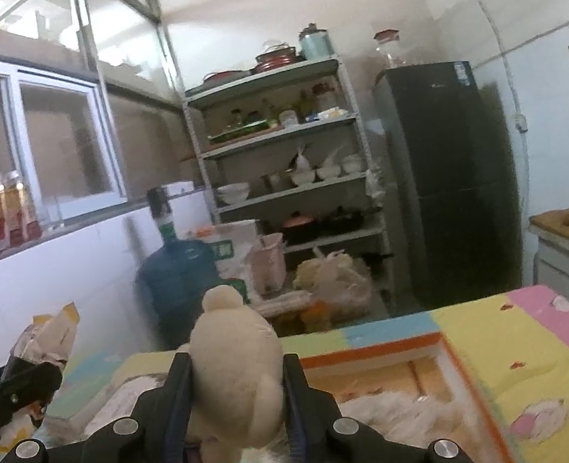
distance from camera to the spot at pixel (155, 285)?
Approx. 106.3 centimetres

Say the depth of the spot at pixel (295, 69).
Approx. 190.2 centimetres

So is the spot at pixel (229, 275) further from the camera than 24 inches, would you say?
Yes

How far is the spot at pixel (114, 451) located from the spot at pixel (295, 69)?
Approx. 212.9 centimetres

